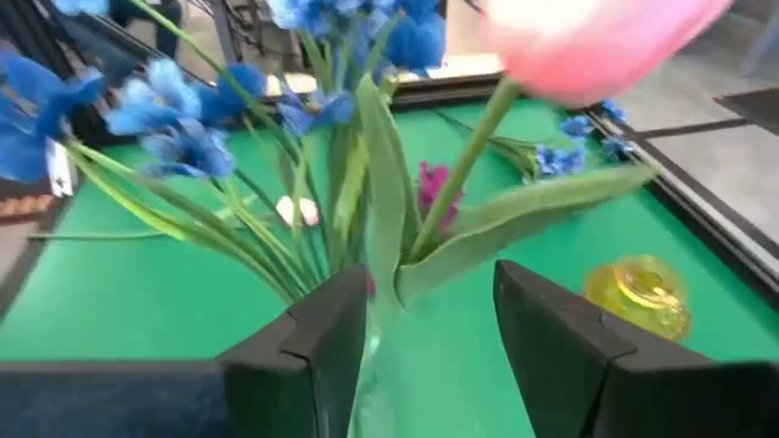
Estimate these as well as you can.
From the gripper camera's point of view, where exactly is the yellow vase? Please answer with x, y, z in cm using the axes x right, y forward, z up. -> (17.3, 27.3, -4.9)
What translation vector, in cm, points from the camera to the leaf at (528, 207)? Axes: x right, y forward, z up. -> (4.5, 12.5, 0.3)
